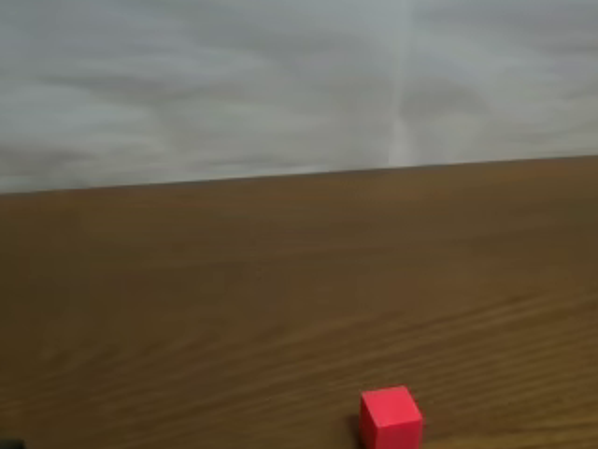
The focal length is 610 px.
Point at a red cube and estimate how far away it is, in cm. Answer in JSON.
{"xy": [389, 423], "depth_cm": 31.0}
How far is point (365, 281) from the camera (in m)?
0.47
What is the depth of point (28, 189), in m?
0.60
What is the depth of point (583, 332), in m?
0.42
